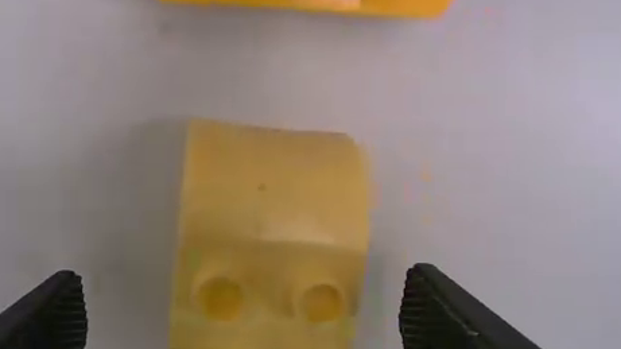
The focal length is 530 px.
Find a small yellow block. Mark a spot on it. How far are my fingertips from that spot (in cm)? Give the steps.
Where the fingertips would meet: pixel (245, 297), depth: about 9.5 cm
Small yellow block: pixel (266, 236), depth: about 8.1 cm
Forward = object depth - fingertip depth = 8.1 - 9.5 = -1.4 cm
Right of the fingertips: about 0.3 cm
Down from the fingertips: about -1.4 cm
Distance = sqrt(forward^2 + right^2 + down^2) = sqrt((-1.4)^2 + 0.3^2 + (-1.4)^2) = 2.0 cm
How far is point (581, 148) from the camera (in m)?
0.112
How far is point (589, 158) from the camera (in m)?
0.113
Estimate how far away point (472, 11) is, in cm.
10.5
